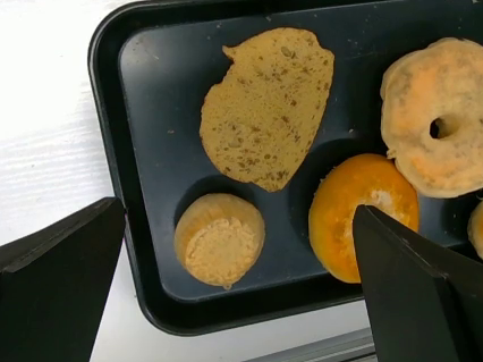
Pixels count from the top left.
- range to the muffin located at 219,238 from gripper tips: 0.159 meters.
